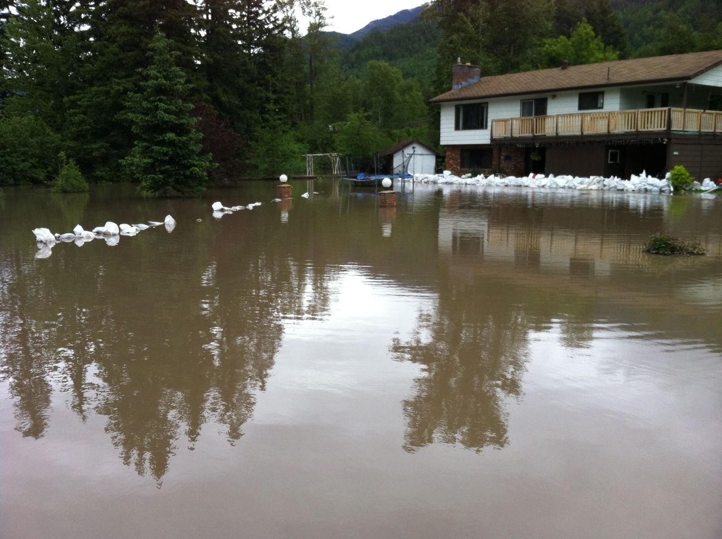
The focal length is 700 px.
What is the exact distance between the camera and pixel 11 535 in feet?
11.9

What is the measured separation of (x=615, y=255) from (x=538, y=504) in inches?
345

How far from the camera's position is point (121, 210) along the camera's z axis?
2200 centimetres

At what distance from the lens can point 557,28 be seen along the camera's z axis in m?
73.7

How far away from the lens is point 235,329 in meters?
7.31

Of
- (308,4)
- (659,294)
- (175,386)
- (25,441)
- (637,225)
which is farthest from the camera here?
(308,4)

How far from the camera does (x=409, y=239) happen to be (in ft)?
46.3

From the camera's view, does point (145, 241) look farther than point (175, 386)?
Yes

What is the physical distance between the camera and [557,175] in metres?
34.7

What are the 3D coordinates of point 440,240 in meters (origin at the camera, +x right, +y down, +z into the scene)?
(1.58, -0.57, 13.82)

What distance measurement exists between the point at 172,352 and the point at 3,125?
114 ft

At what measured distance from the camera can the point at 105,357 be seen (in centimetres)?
639

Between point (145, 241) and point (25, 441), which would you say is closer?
point (25, 441)

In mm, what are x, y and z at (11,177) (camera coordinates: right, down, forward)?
(-18276, -4799, 36438)

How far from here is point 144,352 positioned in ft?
21.4

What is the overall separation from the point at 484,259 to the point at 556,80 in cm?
2810

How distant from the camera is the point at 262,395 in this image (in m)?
5.47

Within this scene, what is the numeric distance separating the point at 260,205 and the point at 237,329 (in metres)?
16.7

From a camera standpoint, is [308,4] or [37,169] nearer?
[37,169]

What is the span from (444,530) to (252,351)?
11.0ft

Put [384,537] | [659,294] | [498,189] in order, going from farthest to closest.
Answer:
[498,189], [659,294], [384,537]

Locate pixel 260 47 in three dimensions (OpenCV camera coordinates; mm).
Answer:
(-8232, -18175, 56969)

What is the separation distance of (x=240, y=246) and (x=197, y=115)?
21812 millimetres
